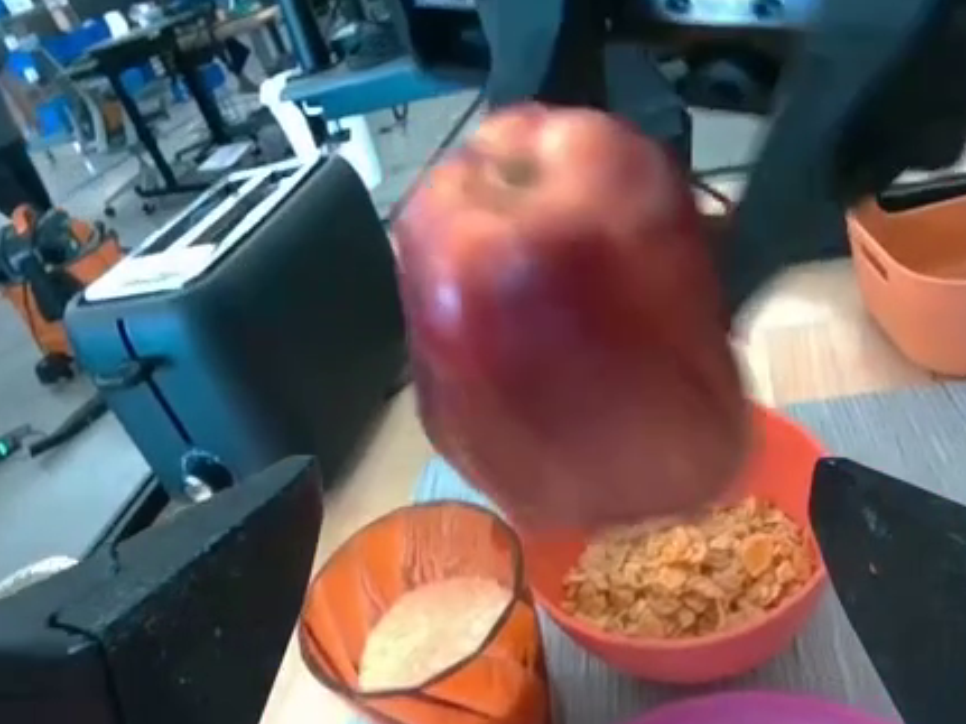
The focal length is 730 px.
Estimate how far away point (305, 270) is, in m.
0.491
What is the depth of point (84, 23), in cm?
365.9
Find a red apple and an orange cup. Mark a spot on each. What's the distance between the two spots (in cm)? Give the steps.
Red apple: at (583, 409), depth ~ 11.6 cm
Orange cup: at (476, 713), depth ~ 26.1 cm
Offset across the image ~ 12.2 cm
Depth offset = 26.1 - 11.6 = 14.5 cm
Distance = sqrt(offset across the image**2 + depth offset**2) = sqrt(12.2**2 + 14.5**2) = 18.9 cm
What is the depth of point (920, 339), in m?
0.431
